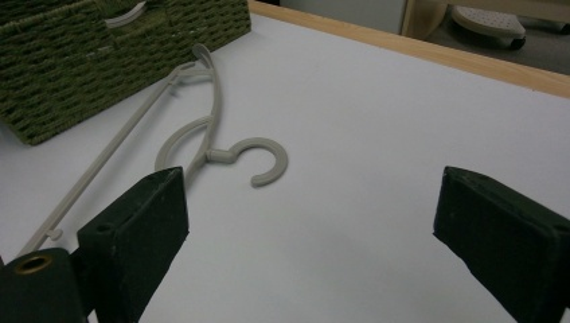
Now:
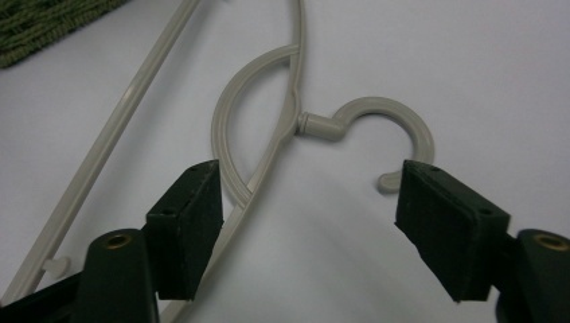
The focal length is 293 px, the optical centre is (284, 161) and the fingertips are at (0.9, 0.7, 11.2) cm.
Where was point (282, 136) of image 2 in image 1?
[195, 161]
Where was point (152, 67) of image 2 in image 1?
[123, 134]
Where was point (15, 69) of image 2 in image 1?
[41, 145]
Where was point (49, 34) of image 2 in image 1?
[65, 123]
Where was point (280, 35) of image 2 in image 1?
[206, 112]
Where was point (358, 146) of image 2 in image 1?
[243, 164]
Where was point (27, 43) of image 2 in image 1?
[52, 129]
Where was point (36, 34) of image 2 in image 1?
[58, 124]
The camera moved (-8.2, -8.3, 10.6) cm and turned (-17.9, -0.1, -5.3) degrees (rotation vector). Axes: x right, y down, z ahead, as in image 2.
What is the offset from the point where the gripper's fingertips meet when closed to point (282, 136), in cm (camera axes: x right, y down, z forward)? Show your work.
Match in image 1: (195, 161)
Lens distortion: small
With the camera's turn undone = (195, 161) rotated by (17.9, 0.1, 5.3) degrees = (195, 58)
Shift in x = 195 - 282 = -87 px
Pixels from centre = 195 - 284 = -89 px
Depth = (focal length * move right - pixels from centre * move ahead) / shift = (293 * (-8.2) - (-89) * 10.6) / (-87) = (-2402.6 - (-943.4)) / (-87) = -1459.2 / (-87) = 16.8 cm
Right of the camera = (x - centre x) * depth / focal length = (282 - 284) * 16.8 / 293 = -0.1 cm
Down from the camera = (y - centre y) * depth / focal length = (136 - 161) * 16.8 / 293 = -1.4 cm
From the fingertips = (right, down, depth) - fingertips = (-0.1, -1.4, 16.8) - (0.9, 0.7, 11.2) = (-1.0, -2.1, 5.6) cm
Is that point where the fingertips would close? no
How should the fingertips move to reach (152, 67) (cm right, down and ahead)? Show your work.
Match in image 1: (123, 134)
Lens distortion: small
With the camera's turn undone = (123, 134) rotated by (17.9, 0.1, 5.3) degrees = (117, 19)
Shift in y = 19 - 67 = -48 px
Pixels from centre = 19 - 161 = -142 px
Depth = (focal length * move down - pixels from centre * move ahead) / shift = (293 * (-8.3) - (-142) * 10.6) / (-48) = (-2431.9 - (-1505.2)) / (-48) = -926.7 / (-48) = 19.3 cm
Right of the camera = (x - centre x) * depth / focal length = (152 - 284) * 19.3 / 293 = -8.7 cm
Down from the camera = (y - centre y) * depth / focal length = (67 - 161) * 19.3 / 293 = -6.2 cm
From the fingertips = (right, down, depth) - fingertips = (-8.7, -6.2, 19.3) - (0.9, 0.7, 11.2) = (-9.6, -6.9, 8.1) cm
Is that point where the fingertips would close? no
